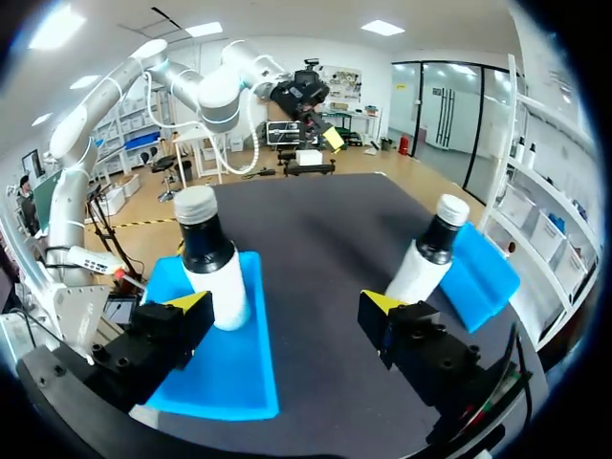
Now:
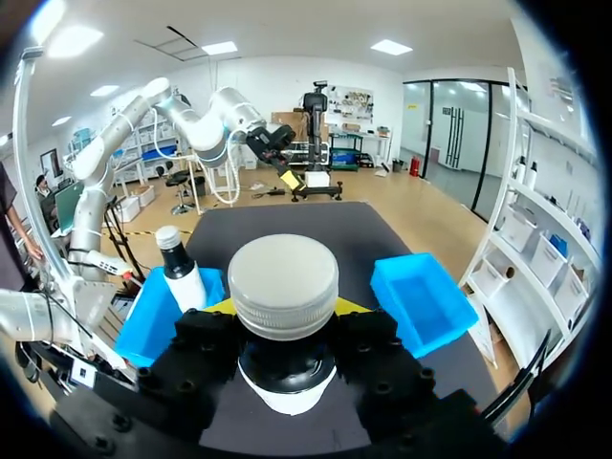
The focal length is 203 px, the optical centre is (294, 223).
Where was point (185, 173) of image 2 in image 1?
[172, 158]
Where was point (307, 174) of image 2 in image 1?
[298, 153]
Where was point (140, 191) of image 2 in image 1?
[124, 181]
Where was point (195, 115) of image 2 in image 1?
[198, 75]
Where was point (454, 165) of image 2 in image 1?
[444, 145]
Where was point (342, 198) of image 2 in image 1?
[335, 176]
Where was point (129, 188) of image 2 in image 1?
[113, 180]
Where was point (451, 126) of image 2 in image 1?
[442, 106]
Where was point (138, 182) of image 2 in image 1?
[121, 172]
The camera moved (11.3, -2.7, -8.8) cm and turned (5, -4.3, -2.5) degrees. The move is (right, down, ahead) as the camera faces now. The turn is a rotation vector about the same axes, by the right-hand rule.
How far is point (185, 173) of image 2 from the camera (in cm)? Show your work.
In image 1: (172, 158)
Lens distortion: too large to triangulate
Estimated depth ≈ 251.9 cm
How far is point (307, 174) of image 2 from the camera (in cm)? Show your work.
In image 1: (298, 153)
Lens distortion: small
Corrected for the turn = (298, 153) rotated by (-5, 4.3, 2.5) degrees = (316, 173)
Parallax in x = 316 - 307 = 9 px, too small to triangulate
Estimated depth ≈ 267.7 cm
